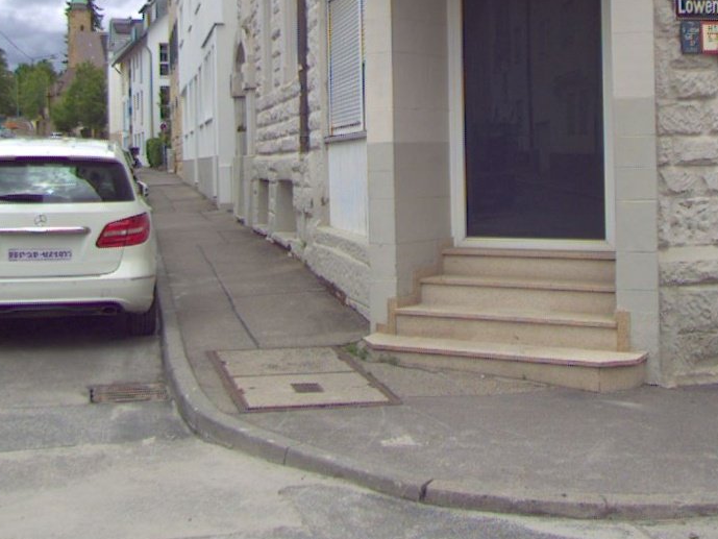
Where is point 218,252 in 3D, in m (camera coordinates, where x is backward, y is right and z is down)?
(-12.22, -1.67, -0.20)

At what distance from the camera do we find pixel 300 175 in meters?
10.6

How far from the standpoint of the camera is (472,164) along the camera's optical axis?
293 inches

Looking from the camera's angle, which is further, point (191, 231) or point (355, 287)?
point (191, 231)

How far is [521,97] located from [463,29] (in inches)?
25.7

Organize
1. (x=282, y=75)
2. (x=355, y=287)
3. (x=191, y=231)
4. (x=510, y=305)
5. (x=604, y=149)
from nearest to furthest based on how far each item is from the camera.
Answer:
(x=604, y=149), (x=510, y=305), (x=355, y=287), (x=282, y=75), (x=191, y=231)

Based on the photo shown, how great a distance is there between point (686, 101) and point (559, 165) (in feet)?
3.19

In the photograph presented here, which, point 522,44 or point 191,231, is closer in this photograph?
point 522,44

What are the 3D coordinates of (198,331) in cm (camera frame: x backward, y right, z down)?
(-787, -122, 44)

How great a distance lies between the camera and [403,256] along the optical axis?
7.29 m

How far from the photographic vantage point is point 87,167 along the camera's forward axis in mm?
7684

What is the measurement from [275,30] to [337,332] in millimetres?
6198

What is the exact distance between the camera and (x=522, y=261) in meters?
7.21

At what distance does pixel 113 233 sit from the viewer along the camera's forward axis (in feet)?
25.4

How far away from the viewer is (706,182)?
21.9ft

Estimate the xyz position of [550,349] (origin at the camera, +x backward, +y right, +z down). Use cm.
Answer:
(-654, 121, 48)

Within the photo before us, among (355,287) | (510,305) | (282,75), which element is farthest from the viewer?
(282,75)

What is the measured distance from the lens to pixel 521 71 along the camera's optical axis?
7.19 m

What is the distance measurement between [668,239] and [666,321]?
1.66 ft

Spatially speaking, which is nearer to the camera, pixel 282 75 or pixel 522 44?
pixel 522 44

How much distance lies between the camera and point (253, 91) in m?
14.6

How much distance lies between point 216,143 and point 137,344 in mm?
13631

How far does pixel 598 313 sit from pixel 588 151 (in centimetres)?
108
